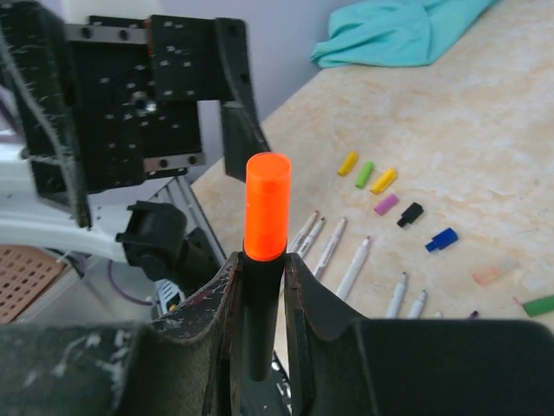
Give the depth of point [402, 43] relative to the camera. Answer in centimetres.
58.1 centimetres
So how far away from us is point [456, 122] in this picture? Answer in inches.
17.7 inches
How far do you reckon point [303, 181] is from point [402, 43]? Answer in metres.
0.301 metres
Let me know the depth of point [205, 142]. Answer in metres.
0.750 metres
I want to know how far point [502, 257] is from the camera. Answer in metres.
0.329 metres
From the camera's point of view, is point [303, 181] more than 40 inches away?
no
